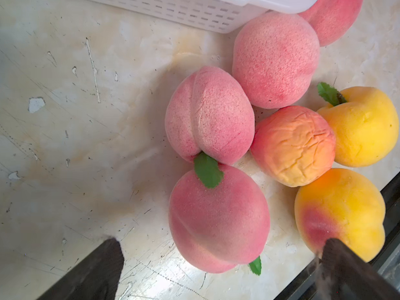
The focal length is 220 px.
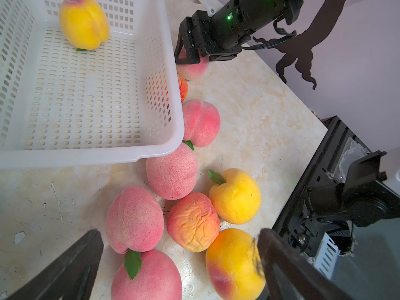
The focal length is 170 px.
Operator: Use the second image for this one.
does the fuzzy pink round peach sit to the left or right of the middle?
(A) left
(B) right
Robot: A
